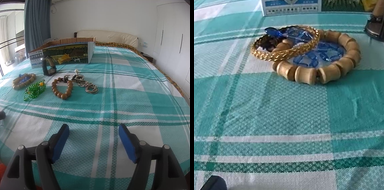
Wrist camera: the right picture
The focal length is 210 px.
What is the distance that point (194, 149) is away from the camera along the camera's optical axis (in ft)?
0.433

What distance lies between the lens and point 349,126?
5.35 inches

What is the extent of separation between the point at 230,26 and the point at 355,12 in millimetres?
186

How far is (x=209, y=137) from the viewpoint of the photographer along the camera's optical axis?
0.455 ft

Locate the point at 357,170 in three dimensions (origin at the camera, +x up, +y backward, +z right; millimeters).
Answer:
(-43, -111, 40)

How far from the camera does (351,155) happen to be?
0.119 metres

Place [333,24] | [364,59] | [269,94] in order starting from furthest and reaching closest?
1. [333,24]
2. [364,59]
3. [269,94]

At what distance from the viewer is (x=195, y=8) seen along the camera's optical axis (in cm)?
39.3

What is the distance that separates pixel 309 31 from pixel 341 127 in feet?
0.368

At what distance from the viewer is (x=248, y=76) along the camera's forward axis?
18.5 cm

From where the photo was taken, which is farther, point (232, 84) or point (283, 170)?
point (232, 84)

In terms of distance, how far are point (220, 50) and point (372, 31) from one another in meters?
0.178

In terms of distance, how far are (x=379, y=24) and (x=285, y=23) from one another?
0.122 metres

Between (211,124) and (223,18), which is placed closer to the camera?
(211,124)

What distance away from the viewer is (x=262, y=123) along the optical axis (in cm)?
14.4

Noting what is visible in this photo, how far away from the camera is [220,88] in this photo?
7.01 inches

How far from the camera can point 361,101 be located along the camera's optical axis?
0.499ft

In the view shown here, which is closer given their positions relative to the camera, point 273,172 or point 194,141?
point 273,172

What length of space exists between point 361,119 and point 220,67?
14.4 centimetres

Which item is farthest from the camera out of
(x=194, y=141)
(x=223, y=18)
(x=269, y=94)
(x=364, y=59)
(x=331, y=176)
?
(x=223, y=18)

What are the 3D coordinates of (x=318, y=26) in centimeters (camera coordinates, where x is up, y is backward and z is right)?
(8.8, -25.5, 3.6)

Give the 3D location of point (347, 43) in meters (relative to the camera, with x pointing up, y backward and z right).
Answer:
(0.052, -0.197, 0.057)
